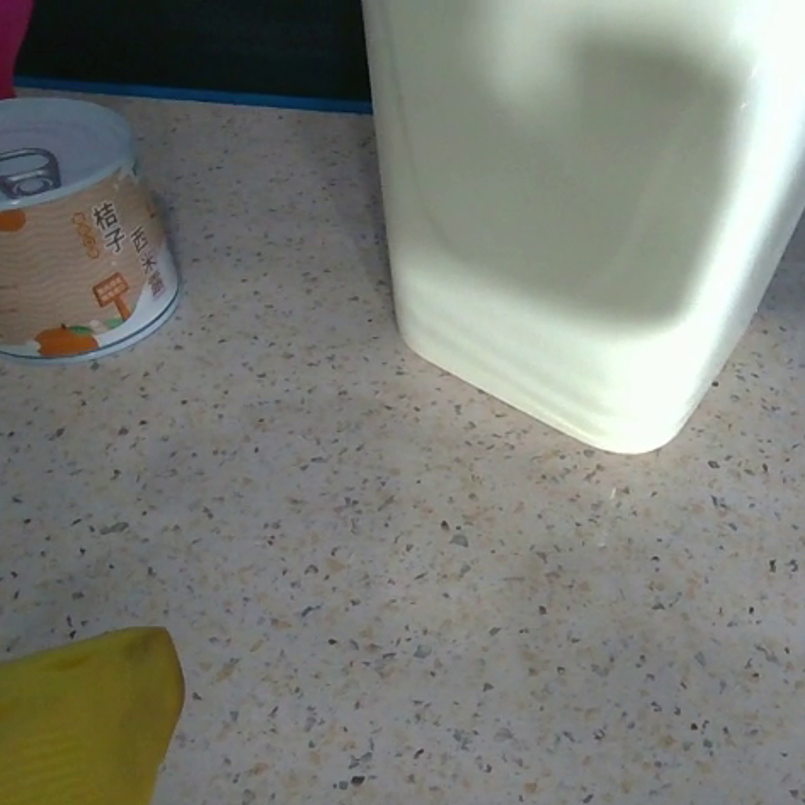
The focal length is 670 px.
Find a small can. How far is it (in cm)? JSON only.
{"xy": [57, 230], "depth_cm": 20.3}
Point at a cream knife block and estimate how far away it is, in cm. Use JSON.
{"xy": [615, 205], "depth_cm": 16.3}
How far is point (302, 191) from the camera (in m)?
0.324
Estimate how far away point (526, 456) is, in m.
0.223
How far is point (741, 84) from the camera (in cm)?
13.3
